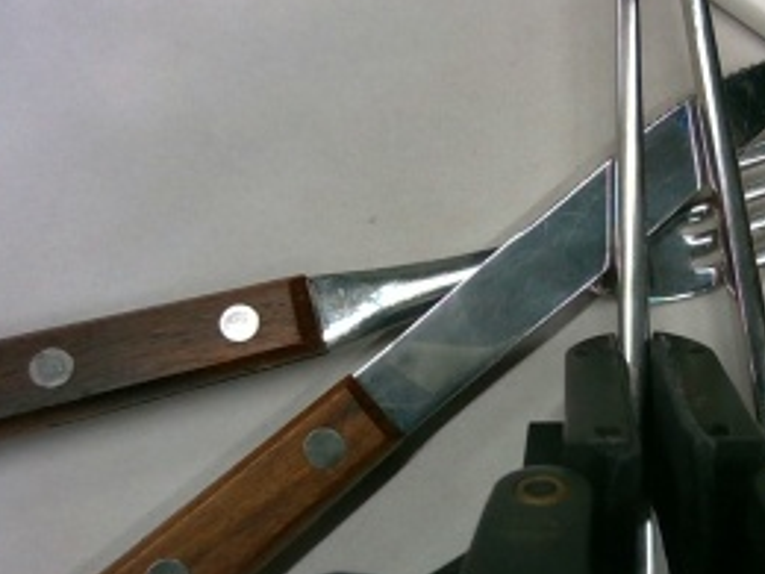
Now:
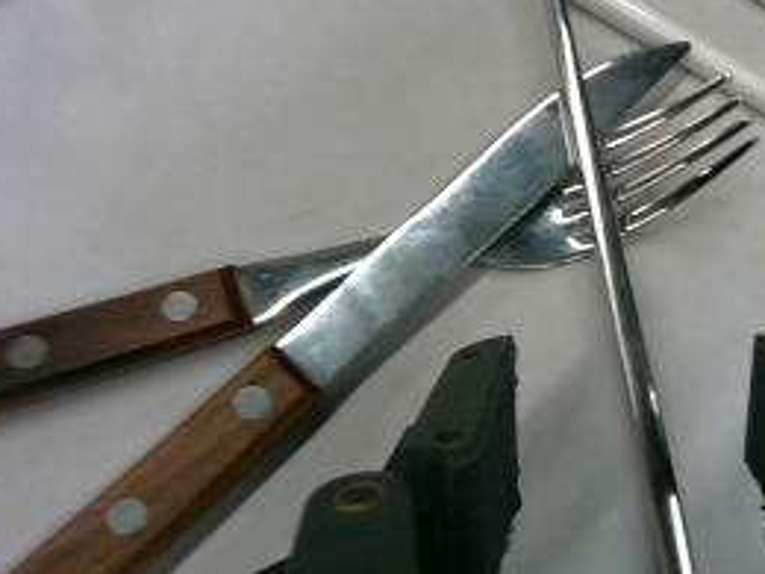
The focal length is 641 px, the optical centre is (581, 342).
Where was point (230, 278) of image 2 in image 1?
[302, 291]
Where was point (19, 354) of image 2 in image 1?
[41, 369]
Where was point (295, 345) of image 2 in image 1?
[376, 378]
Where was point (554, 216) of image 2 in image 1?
[677, 242]
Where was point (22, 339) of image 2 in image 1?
[45, 351]
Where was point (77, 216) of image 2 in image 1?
[116, 200]
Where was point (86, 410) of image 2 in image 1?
[115, 438]
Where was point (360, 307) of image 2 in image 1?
[453, 336]
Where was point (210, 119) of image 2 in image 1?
[279, 95]
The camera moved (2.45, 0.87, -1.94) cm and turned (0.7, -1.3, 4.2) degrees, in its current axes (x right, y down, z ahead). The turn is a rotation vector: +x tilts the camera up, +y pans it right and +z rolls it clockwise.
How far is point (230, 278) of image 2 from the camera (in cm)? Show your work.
Match in image 1: (302, 291)
Lens distortion: small
Corrected for the turn = (302, 291) rotated by (-0.7, 1.3, -4.2) degrees = (317, 319)
Parallax in x = 317 - 230 = 87 px
Pixels from centre = 317 - 581 = -264 px
Depth = (focal length * move right - pixels from centre * move ahead) / parallax = (641 * 2.45 - (-264) * (-1.94)) / 87 = (1570.45 - 512.16) / 87 = 1058.29 / 87 = 12.2 cm
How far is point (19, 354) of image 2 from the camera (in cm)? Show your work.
Match in image 1: (41, 369)
Lens distortion: too large to triangulate
Estimated depth: about 11.4 cm
